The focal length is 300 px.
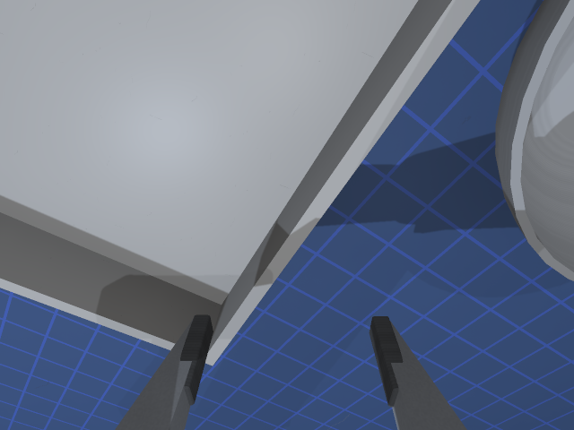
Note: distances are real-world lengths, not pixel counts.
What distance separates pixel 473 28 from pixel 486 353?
0.699 feet

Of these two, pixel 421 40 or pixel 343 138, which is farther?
pixel 343 138

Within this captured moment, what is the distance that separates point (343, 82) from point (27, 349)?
300 mm

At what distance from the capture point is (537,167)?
0.450 ft

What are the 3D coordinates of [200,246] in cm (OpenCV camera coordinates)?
(-5.1, 1.9, 17.6)

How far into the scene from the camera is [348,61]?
0.126 m

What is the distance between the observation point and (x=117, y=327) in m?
0.157

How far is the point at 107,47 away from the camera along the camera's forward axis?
127 millimetres

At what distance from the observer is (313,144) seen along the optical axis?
0.144 m

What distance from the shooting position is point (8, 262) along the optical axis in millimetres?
151

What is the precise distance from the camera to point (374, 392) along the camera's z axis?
0.807 ft

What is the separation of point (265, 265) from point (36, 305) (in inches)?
7.29

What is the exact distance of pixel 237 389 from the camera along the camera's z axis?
0.250 meters

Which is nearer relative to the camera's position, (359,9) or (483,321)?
(359,9)

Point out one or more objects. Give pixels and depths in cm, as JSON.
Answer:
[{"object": "tray", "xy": [189, 144], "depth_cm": 14.6}]

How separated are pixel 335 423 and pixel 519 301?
187mm

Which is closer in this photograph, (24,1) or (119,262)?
(24,1)

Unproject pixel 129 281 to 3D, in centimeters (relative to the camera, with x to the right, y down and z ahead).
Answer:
(-9.4, 4.0, 17.7)
